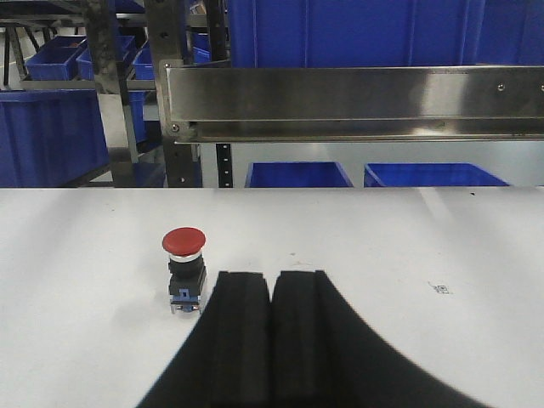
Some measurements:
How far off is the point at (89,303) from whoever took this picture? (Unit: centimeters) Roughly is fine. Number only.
40
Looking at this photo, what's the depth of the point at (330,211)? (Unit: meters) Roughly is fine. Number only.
0.56
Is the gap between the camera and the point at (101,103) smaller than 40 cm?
Nope.
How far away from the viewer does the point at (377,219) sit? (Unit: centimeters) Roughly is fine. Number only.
53
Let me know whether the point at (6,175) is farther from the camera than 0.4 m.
Yep.
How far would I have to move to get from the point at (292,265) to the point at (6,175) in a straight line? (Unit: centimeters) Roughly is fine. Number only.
53
